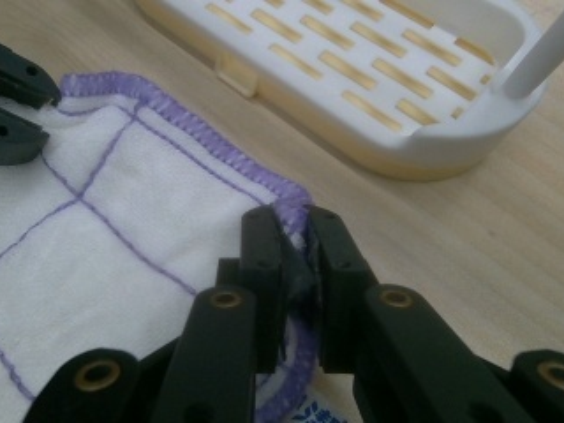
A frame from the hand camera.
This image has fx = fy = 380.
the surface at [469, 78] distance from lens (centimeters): 13.2
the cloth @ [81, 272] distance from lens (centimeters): 9.1
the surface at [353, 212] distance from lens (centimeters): 12.7
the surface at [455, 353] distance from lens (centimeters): 5.7
